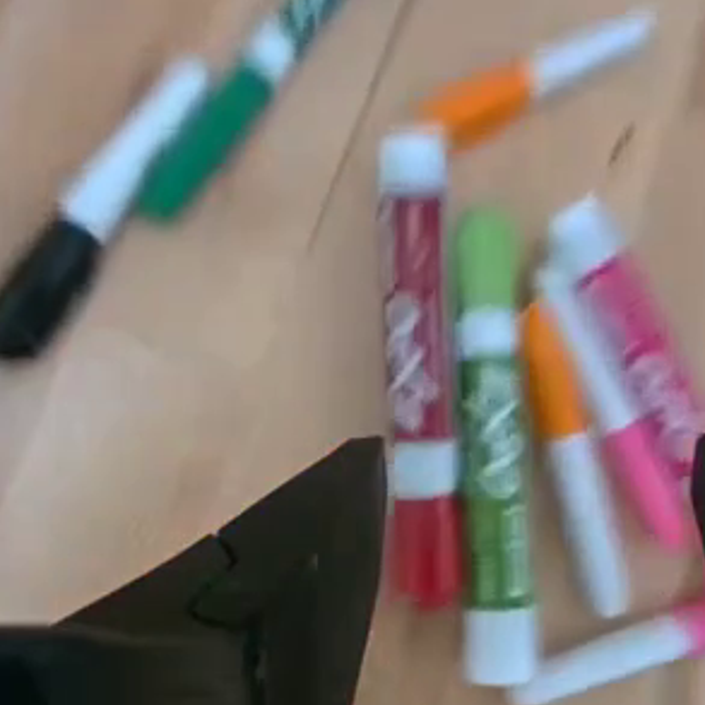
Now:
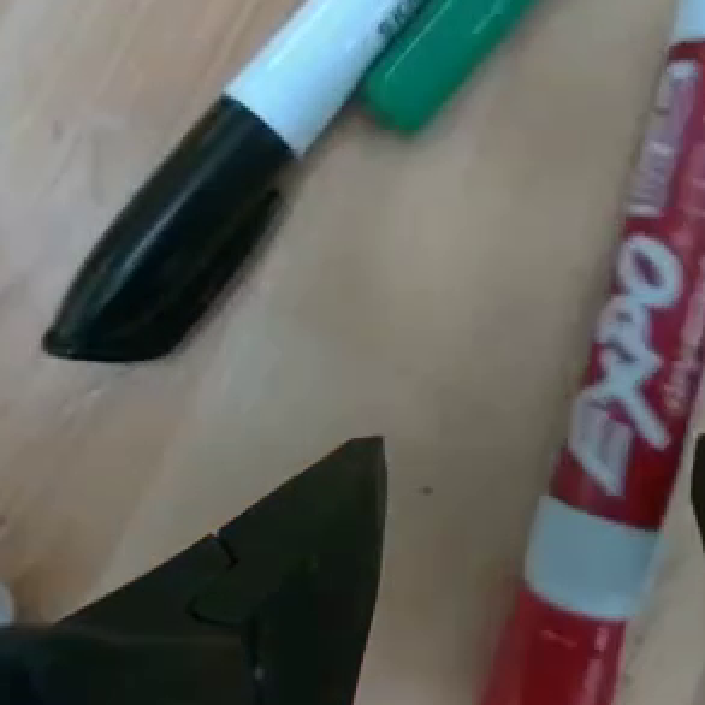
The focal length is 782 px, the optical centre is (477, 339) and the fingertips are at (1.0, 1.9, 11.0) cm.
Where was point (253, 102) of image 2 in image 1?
[74, 214]
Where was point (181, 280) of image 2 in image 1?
[42, 314]
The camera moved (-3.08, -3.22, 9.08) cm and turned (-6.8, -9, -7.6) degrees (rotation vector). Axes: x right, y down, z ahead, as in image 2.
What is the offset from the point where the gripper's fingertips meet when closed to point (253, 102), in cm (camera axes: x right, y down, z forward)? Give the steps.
Match in image 1: (74, 214)
Lens distortion: small
With the camera's turn undone = (74, 214) rotated by (6.8, 9, 7.6) degrees = (234, 85)
Shift in x = 234 - 253 = -19 px
Pixels from centre = 234 - 477 = -243 px
Depth = (focal length * move right - pixels from centre * move ahead) / shift = (782 * (-3.08) - (-243) * 9.08) / (-19) = (-2408.56 - (-2206.44)) / (-19) = -202.12 / (-19) = 10.6 cm
Right of the camera = (x - centre x) * depth / focal length = (253 - 477) * 10.6 / 782 = -3.0 cm
Down from the camera = (y - centre y) * depth / focal length = (102 - 339) * 10.6 / 782 = -3.2 cm
From the fingertips = (right, down, depth) - fingertips = (-3.0, -3.2, 10.6) - (1.0, 1.9, 11.0) = (-4.0, -5.1, -0.4) cm
Between the fingers? no
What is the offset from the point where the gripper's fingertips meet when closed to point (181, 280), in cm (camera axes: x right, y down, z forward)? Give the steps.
Match in image 1: (42, 314)
Lens distortion: small
With the camera's turn undone = (42, 314) rotated by (6.8, 9, 7.6) degrees = (198, 179)
Shift in y = 179 - 280 = -101 px
Pixels from centre = 179 - 339 = -160 px
Depth = (focal length * move down - pixels from centre * move ahead) / shift = (782 * (-3.22) - (-160) * 9.08) / (-101) = (-2518.04 - (-1452.8)) / (-101) = -1065.24 / (-101) = 10.5 cm
Right of the camera = (x - centre x) * depth / focal length = (181 - 477) * 10.5 / 782 = -4.0 cm
Down from the camera = (y - centre y) * depth / focal length = (280 - 339) * 10.5 / 782 = -0.8 cm
From the fingertips = (right, down, depth) - fingertips = (-4.0, -0.8, 10.5) - (1.0, 1.9, 11.0) = (-5.0, -2.7, -0.5) cm
Between the fingers? no
